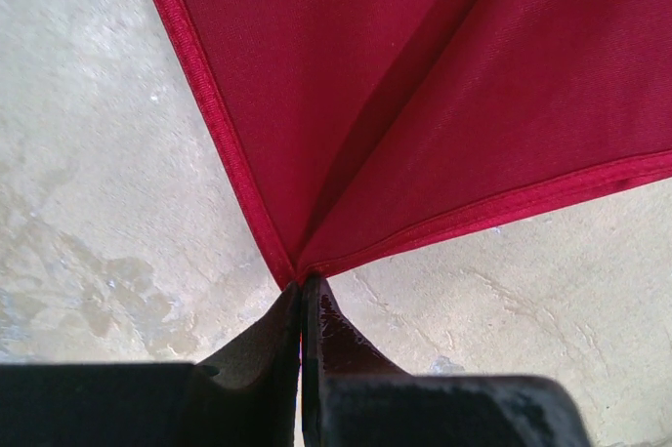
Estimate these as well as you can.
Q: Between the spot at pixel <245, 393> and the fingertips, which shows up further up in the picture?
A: the fingertips
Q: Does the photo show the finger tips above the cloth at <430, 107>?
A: no
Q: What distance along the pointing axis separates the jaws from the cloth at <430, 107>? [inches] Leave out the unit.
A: 1.6
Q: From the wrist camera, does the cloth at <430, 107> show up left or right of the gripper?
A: right
